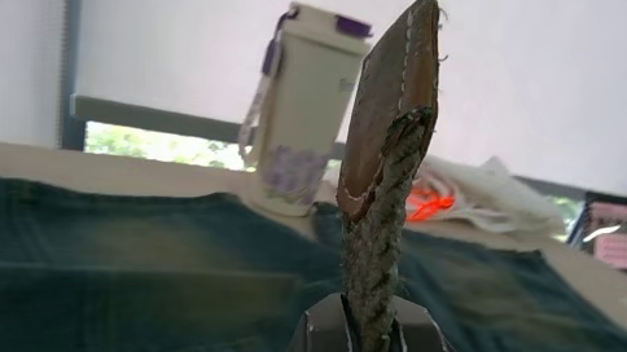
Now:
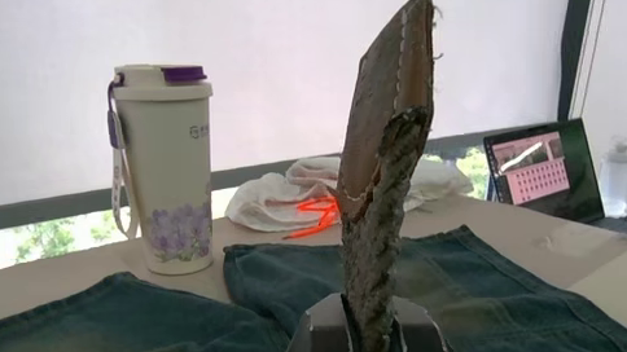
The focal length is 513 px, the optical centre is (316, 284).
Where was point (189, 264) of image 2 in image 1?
[291, 208]
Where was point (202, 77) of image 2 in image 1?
[368, 35]
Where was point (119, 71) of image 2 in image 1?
[295, 5]
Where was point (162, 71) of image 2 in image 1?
[336, 18]
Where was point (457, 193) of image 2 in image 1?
[550, 232]
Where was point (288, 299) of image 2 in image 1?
hidden
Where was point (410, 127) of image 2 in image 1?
on the gripper
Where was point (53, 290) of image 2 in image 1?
[165, 188]
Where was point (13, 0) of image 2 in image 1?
out of view
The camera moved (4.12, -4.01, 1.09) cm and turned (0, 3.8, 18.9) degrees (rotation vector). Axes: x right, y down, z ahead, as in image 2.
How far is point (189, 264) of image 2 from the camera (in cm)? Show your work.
Same point in image 1: (291, 208)
Lens distortion: small
With the camera's turn undone = (291, 208) rotated by (0, -3.8, -18.9) degrees = (234, 225)
Disparity in x = 234 − 189 = 45 px
Pixels from centre = 234 − 316 = -82 px
Depth = (focal length × move right − pixels from centre × move ahead) ÷ disparity = (513 × 4.12 − (-82) × 1.09) ÷ 45 = (2113.56 − (-89.38)) ÷ 45 = 2202.94 ÷ 45 = 49.0 cm
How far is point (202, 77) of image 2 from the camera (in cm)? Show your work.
Same point in image 1: (368, 35)
Lens distortion: small
With the camera's turn undone = (368, 35) rotated by (0, -3.8, -18.9) degrees = (251, 37)
Disparity in x = 251 − 202 = 49 px
Pixels from centre = 251 − 316 = -65 px
Depth = (focal length × move right − pixels from centre × move ahead) ÷ disparity = (513 × 4.12 − (-65) × 1.09) ÷ 49 = (2113.56 − (-70.85)) ÷ 49 = 2184.41 ÷ 49 = 44.6 cm
